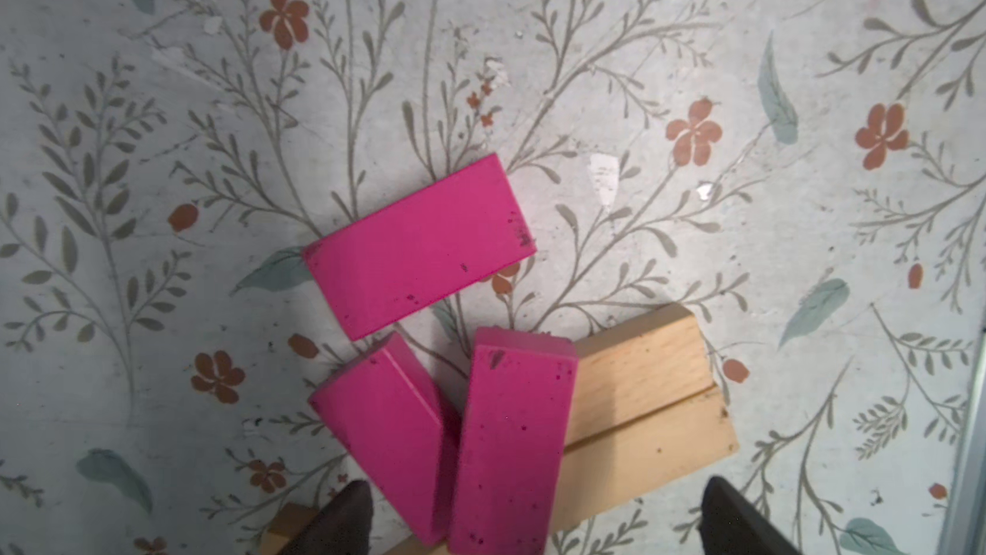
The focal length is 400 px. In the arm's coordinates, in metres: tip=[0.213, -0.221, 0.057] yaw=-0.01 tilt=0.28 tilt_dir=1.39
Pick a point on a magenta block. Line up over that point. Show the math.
Magenta block: pixel (525, 366)
Where the gripper would land: (532, 458)
Error right in the picture ≈ -0.002 m
Error up in the picture ≈ 0.025 m
Picture right, in the arm's axes = (cos(yaw), sin(yaw)) = (cos(-0.01), sin(-0.01)) = (1.000, -0.010)
Picture up, in the arm's axes = (-sin(yaw), cos(yaw)) = (0.010, 1.000)
Move = error right · picture right + error up · picture up = -0.002 · (1.000, -0.010) + 0.025 · (0.010, 1.000) = (-0.002, 0.025) m
Goal = tip + move = (0.213, -0.221) + (-0.002, 0.025) = (0.211, -0.196) m
Distance to move = √((-0.002)² + 0.025²) = 0.025 m
Lined up before the move (within 0.02 m)? 0.025 ≥ 0.02, so no
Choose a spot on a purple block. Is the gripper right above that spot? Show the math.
Purple block: pixel (442, 239)
Where the gripper would land: (532, 458)
Error right in the picture ≈ -0.025 m
Error up in the picture ≈ 0.056 m
Picture right, in the arm's axes = (cos(yaw), sin(yaw)) = (cos(-0.01), sin(-0.01)) = (1.000, -0.010)
Picture up, in the arm's axes = (-sin(yaw), cos(yaw)) = (0.010, 1.000)
Move = error right · picture right + error up · picture up = -0.025 · (1.000, -0.010) + 0.056 · (0.010, 1.000) = (-0.024, 0.056) m
Goal = tip + move = (0.213, -0.221) + (-0.024, 0.056) = (0.189, -0.165) m
Distance to move = √((-0.024)² + 0.056²) = 0.061 m
Lined up (within 0.02 m)? 0.061 ≥ 0.02, so no
